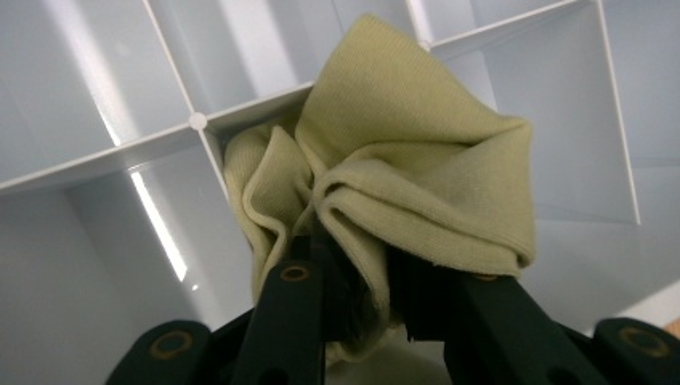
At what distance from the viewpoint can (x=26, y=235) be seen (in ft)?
0.32

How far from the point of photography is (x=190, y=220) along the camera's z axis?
13.1 cm

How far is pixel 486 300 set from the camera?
60 millimetres

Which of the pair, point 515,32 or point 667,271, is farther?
point 515,32

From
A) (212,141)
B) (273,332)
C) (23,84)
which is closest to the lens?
(273,332)

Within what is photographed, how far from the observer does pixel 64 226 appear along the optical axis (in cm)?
11.5

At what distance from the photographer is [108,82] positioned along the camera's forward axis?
4.69 inches

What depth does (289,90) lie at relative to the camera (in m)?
0.07

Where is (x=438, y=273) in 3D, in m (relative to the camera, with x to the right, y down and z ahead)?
(0.020, 0.017, 0.071)

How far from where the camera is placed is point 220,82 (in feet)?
0.42

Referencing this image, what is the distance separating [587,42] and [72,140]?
0.563 ft

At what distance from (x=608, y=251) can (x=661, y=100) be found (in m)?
0.09

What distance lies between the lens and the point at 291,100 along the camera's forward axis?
7.7cm

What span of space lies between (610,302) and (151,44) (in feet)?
0.52

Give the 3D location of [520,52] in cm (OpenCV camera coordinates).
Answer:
(6.9, -5.4, 13.3)

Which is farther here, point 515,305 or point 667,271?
point 667,271

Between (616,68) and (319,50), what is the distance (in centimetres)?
13.5

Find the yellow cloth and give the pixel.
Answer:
(401,161)
